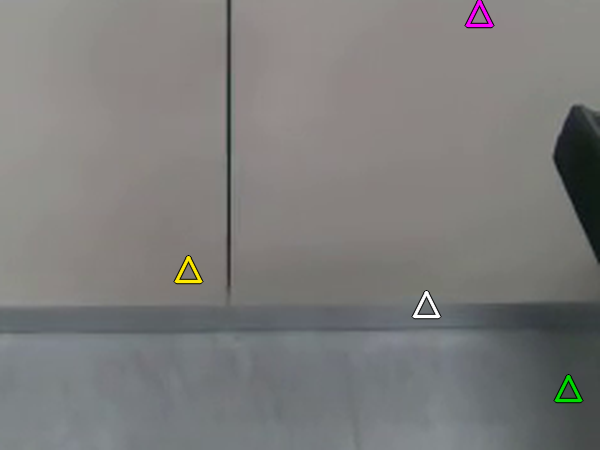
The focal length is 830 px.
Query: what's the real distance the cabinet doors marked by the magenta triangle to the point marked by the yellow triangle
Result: The cabinet doors marked by the magenta triangle and the point marked by the yellow triangle sit about 12.9 inches from each other.
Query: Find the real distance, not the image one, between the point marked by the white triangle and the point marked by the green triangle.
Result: The distance separating the point marked by the white triangle and the point marked by the green triangle is roughly 7.3 inches.
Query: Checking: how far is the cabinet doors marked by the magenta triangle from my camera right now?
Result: The distance from the camera to the cabinet doors marked by the magenta triangle is 21.9 inches.
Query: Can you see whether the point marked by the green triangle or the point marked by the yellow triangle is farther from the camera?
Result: From the camera's viewpoint, the farther of the point marked by the green triangle and the point marked by the yellow triangle is the point marked by the green triangle.
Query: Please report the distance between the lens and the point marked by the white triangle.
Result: The point marked by the white triangle is at a depth of 30.9 inches.
